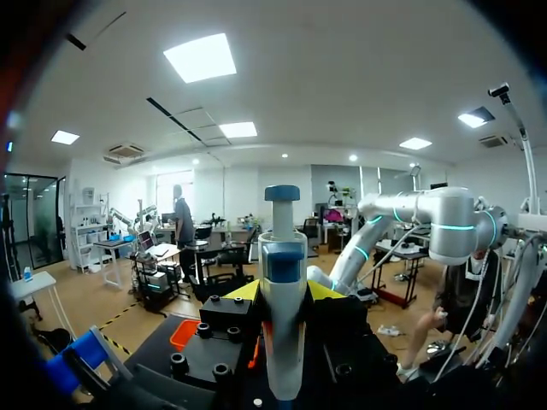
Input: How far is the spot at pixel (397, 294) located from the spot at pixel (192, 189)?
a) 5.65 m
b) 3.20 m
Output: a
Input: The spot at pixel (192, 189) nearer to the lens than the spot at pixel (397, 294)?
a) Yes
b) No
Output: b
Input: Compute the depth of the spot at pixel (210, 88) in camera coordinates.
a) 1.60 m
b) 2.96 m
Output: a
